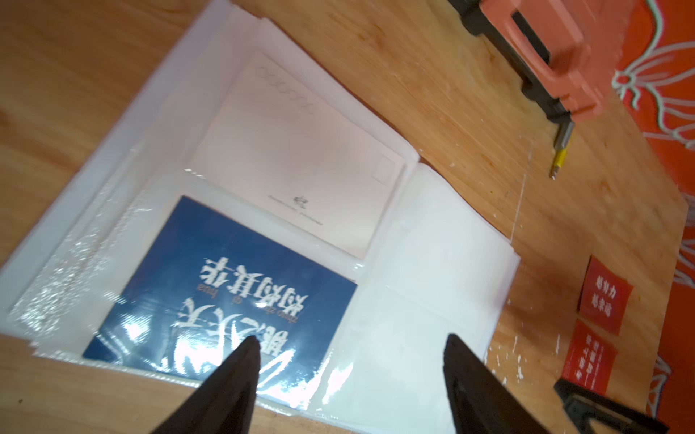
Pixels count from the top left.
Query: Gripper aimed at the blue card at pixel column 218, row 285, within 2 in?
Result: No.
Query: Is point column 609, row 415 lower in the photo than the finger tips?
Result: Yes.
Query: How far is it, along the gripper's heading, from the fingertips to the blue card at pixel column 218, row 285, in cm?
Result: 7.2
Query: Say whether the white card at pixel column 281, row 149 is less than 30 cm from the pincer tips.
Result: Yes.
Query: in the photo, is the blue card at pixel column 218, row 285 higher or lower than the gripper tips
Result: Higher.
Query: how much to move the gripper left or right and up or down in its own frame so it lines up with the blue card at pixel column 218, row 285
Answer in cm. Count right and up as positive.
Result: (-9.4, -3.6)
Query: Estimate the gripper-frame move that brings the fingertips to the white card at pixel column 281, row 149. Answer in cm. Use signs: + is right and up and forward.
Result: (-5.3, 4.3, 12.9)
